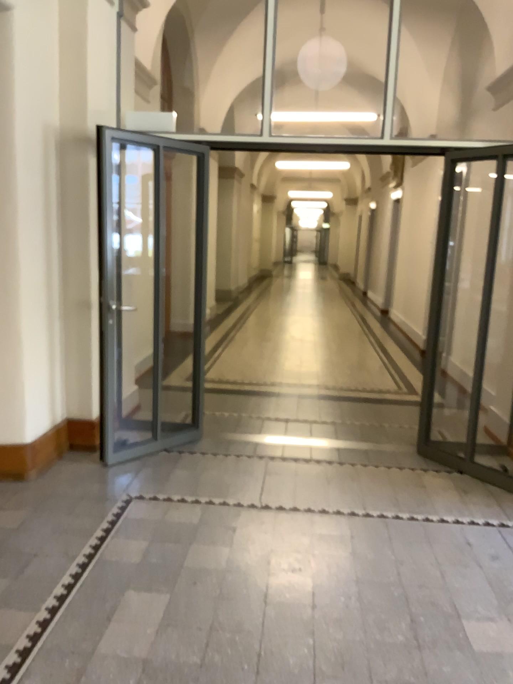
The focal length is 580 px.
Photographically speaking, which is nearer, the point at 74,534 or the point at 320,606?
the point at 320,606

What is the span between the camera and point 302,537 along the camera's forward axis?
9.69ft

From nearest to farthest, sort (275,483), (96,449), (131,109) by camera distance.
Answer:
(275,483) < (96,449) < (131,109)

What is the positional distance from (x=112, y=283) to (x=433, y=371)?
2.29 m

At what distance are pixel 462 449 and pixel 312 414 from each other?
1.30 metres

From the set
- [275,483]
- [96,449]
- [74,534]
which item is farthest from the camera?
[96,449]

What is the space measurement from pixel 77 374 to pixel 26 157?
4.71ft

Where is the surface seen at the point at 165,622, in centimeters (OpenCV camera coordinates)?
(-35, 113, 228)

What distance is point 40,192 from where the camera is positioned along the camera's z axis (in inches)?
139

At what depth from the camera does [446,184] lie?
3828mm

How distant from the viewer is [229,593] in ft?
8.12

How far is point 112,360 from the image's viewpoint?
11.9 ft

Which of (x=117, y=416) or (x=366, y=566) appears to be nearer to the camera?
(x=366, y=566)

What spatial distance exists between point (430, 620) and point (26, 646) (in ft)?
5.13

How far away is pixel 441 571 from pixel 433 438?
1.72 metres

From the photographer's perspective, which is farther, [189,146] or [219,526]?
[189,146]

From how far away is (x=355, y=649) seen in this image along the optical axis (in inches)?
85.8

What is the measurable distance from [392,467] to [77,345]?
2.29m

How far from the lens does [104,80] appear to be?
3.79 meters

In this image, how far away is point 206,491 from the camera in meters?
3.43

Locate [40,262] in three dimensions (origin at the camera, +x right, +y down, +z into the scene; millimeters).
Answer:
(-1326, -447, 3562)

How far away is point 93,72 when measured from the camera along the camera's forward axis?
3.66 metres

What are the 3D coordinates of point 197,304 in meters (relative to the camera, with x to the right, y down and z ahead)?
(-0.43, -0.22, 4.30)
